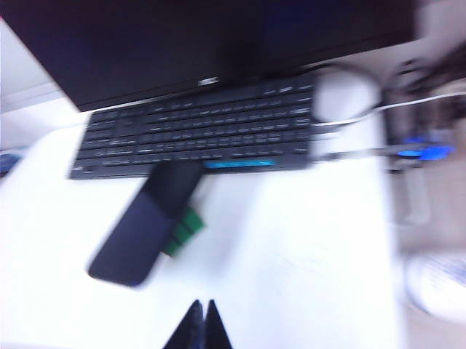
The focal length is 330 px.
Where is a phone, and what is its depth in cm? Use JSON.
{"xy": [146, 222], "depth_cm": 36.9}
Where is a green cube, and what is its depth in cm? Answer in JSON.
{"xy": [187, 225], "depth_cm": 40.0}
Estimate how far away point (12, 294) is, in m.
0.463
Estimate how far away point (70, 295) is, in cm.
42.4
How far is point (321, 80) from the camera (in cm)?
52.9
